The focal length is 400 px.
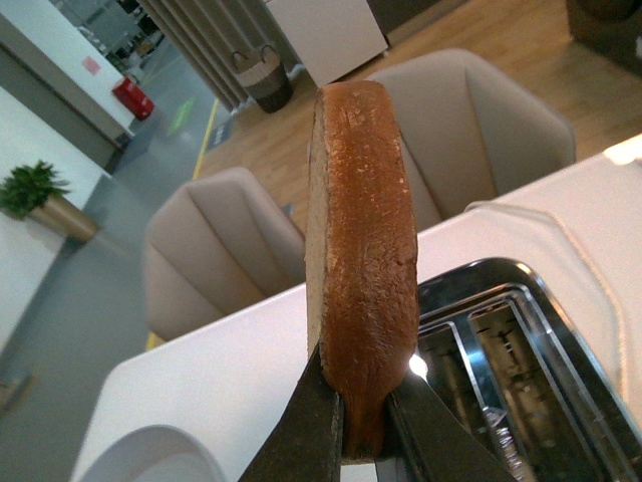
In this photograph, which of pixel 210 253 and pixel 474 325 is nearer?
pixel 474 325

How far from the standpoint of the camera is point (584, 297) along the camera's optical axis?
1.629ft

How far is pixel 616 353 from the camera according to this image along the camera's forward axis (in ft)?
1.444

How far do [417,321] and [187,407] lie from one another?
77.7 cm

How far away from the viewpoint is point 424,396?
0.073 m

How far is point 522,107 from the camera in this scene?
2.243 ft

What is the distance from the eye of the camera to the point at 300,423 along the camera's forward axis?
66 mm

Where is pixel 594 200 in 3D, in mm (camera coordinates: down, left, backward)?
(-65, -396, -573)

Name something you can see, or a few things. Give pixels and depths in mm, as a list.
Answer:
- toaster [512, 351]: 394 mm
- bread [363, 251]: 77 mm

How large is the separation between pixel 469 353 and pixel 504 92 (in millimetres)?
545

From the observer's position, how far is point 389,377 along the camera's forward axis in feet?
0.245

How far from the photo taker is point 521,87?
2.278 ft

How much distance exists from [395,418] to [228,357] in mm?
750

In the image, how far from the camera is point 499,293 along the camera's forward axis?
34.9 cm

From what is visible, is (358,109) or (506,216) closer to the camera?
(358,109)

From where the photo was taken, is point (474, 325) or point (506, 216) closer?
point (474, 325)

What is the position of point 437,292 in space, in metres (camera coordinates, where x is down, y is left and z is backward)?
(0.045, -0.112, -0.382)

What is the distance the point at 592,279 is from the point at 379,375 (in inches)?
21.45
